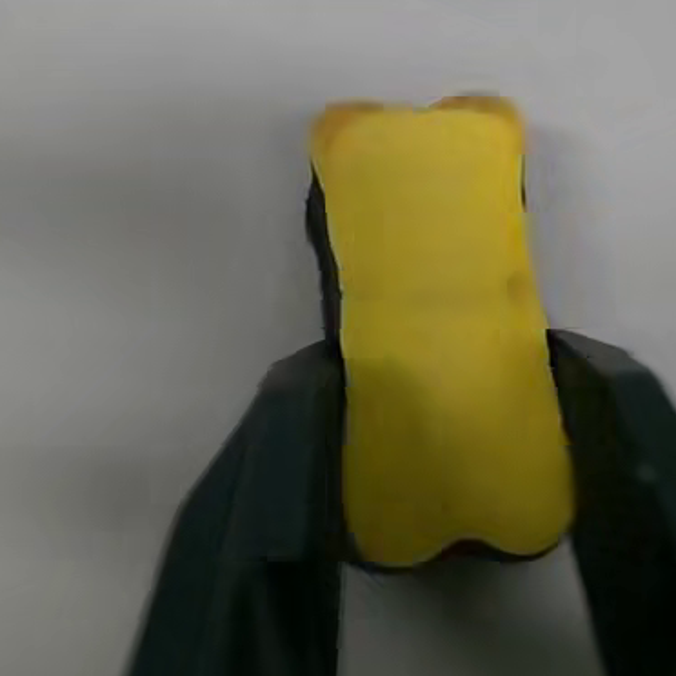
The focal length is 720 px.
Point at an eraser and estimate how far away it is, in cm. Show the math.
Pixel: (438, 320)
Edges: (411, 107), (464, 543)
Size in pixels = sqrt((464 - 411)^2 + (543 - 107)^2) = 439 px
Actual size: about 6.1 cm
Distance from the camera = focal length * actual size / size in pixels = 720 * 6.1 / 439 = 10.0 cm
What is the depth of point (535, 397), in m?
0.09
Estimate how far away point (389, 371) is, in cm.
9.1
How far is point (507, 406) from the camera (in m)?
0.09
